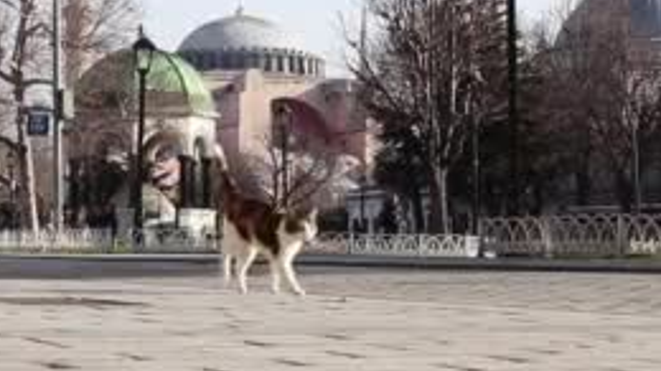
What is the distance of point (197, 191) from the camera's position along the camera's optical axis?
54.9 metres

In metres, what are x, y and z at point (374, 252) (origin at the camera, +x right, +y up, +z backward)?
(0.95, -1.44, -36.67)

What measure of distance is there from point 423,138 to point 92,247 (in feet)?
37.7

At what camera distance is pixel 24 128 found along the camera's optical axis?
4755cm

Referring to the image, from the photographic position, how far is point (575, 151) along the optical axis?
6332 centimetres

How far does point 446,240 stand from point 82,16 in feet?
62.4

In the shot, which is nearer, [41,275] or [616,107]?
[41,275]

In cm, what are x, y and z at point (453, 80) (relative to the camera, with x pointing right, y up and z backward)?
(360, 309, -5021)

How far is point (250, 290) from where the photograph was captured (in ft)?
52.8

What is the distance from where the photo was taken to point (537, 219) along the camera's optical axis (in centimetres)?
2996

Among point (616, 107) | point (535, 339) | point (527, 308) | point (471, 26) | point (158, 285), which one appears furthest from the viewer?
point (616, 107)

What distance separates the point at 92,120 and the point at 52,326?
172 ft

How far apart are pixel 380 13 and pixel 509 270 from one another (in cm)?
2769

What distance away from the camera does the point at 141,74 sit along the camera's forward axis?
42.2 metres

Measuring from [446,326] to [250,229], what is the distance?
17.6 feet

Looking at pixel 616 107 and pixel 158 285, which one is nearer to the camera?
pixel 158 285

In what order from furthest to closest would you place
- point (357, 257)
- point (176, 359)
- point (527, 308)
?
point (357, 257) → point (527, 308) → point (176, 359)

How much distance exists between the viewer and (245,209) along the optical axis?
15745 millimetres

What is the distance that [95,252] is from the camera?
41.7m

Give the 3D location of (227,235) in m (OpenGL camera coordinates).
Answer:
(-0.97, -0.47, -16.14)

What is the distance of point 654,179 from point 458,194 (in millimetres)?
14438

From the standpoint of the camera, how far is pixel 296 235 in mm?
15263

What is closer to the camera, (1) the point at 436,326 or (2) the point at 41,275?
(1) the point at 436,326
